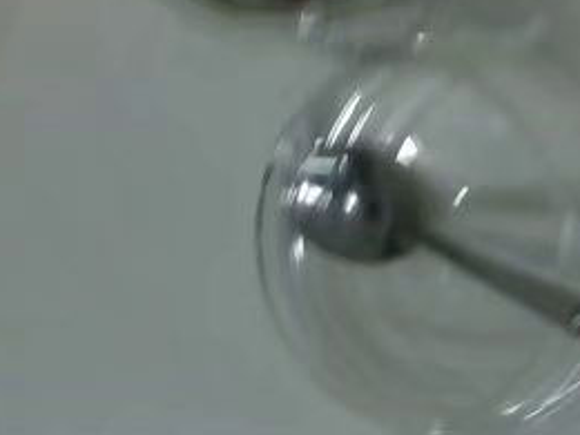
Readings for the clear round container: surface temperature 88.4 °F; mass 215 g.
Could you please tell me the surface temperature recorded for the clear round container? The recorded surface temperature of the clear round container is 88.4 °F.
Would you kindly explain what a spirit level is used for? A spirit level is used to check whether a surface is perfectly horizontal or vertical.
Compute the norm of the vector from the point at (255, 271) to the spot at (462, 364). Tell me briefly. Estimated: 5.9 cm.
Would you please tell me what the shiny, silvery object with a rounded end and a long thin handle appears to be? It appears to be a metal spoon.
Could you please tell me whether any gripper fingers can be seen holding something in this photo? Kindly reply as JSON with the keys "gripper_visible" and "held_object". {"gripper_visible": false, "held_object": null}
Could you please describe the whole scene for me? A clear, round container, such as a glass or bowl, sits on a plain pale grey surface with a shiny metal spoon in it. Part of another shiny, see-through item is visible at the top, and the picture is rather blurry.
